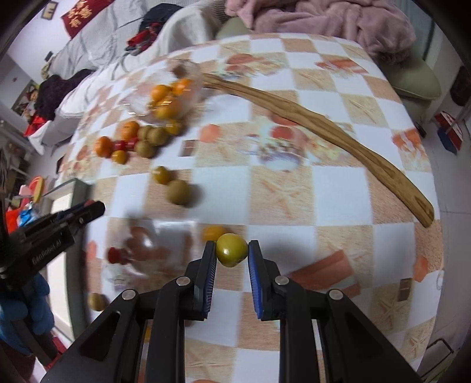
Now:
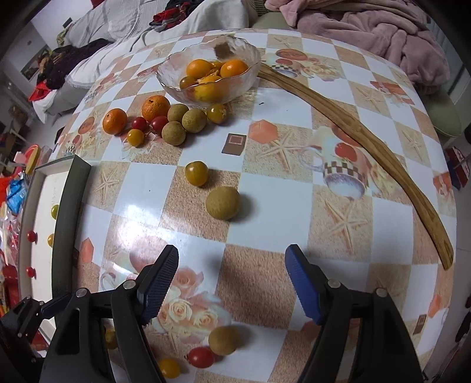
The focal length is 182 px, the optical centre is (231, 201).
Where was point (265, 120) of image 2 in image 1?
[211, 123]
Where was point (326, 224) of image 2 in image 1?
[263, 196]
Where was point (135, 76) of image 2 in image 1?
[116, 105]
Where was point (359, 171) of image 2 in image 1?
[295, 146]
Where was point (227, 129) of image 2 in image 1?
[183, 138]
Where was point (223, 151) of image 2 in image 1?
[180, 155]
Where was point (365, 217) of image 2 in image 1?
[304, 185]
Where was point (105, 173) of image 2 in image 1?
[101, 188]
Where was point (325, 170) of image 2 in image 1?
[260, 152]
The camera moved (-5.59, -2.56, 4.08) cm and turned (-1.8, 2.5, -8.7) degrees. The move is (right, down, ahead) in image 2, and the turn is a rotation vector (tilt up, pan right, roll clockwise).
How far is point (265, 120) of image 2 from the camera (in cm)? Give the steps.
Same point in image 1: (211, 123)
Lens distortion: too large to triangulate
Depth by eye: about 17.8 cm
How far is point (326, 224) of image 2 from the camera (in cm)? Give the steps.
Same point in image 1: (263, 196)
Lens distortion: too large to triangulate
Depth by eye: about 13.8 cm
